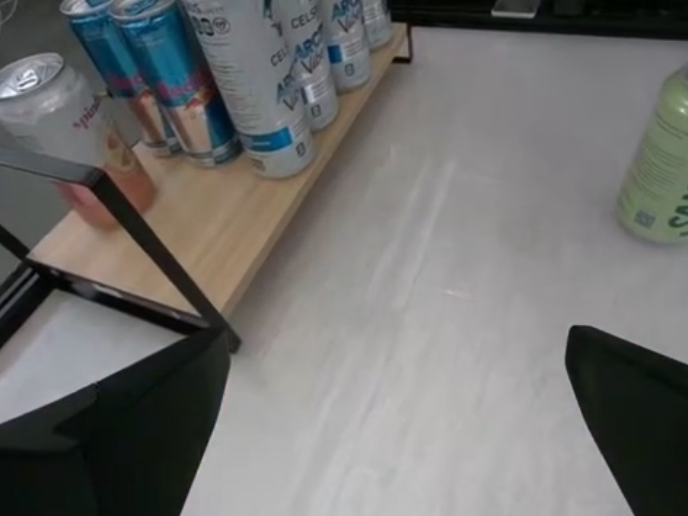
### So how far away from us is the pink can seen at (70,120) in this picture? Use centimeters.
31.8 centimeters

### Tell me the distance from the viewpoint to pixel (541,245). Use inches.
14.3 inches

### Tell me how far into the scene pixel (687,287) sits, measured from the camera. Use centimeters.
32.0 centimeters

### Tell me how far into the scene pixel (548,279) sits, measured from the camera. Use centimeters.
34.3 centimeters

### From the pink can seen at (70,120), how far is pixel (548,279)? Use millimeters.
352 millimeters

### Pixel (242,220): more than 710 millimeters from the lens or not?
No

